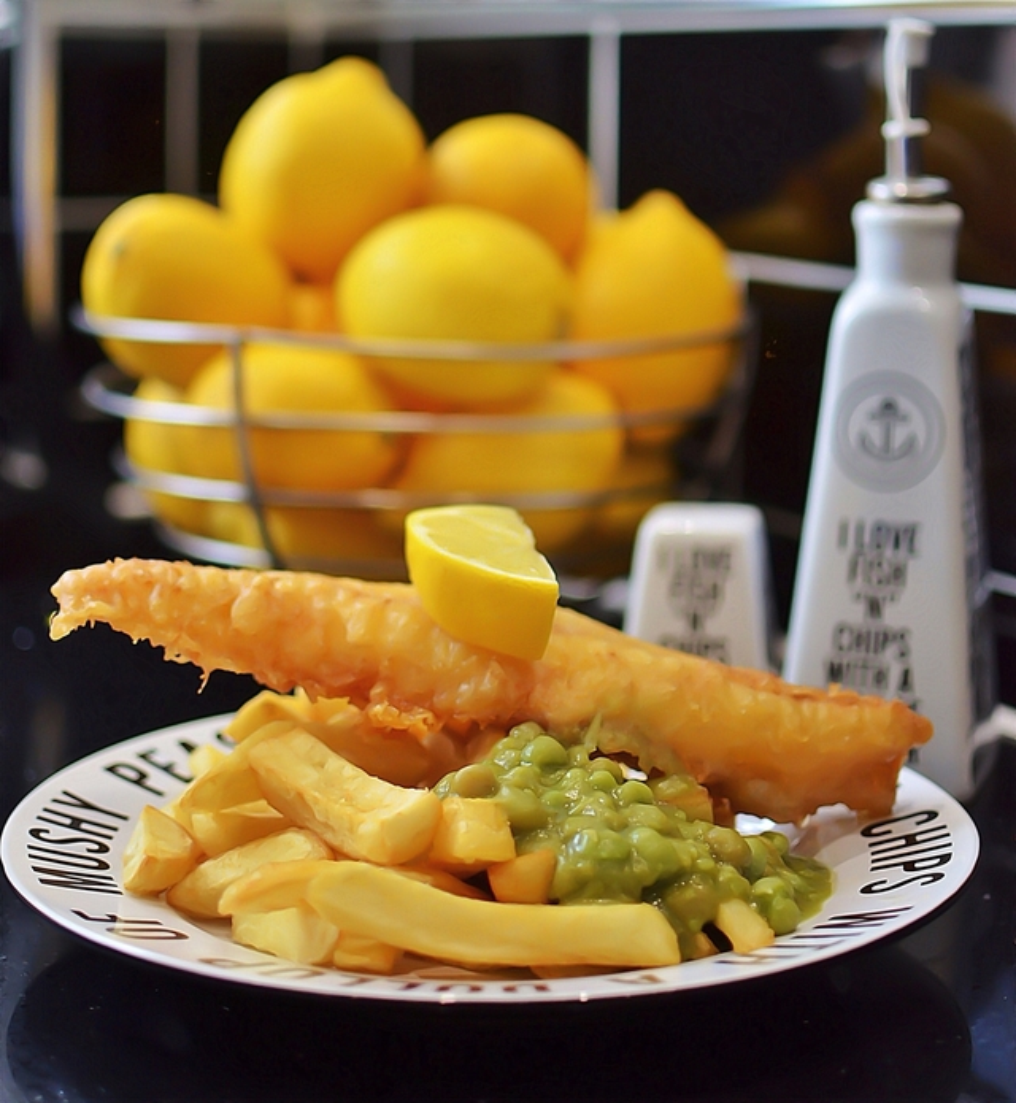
How long is it, the battered fish fillet near x=494, y=687? Give it in centimeters. Reply in plain English. Answer: close to 23.1 cm
What's the actual width across the white ceramic bottle near x=897, y=464? Give it in centimeters. Reply in plain English. Answer: roughly 4.9 cm
The french fry near x=489, y=922: how wide? Give it in centimeters. Reply in plain English. Answer: About 1.5 cm across.
Exceeds 14 cm in width: the yellow lemon near x=656, y=302? Return a boolean. Answer: false
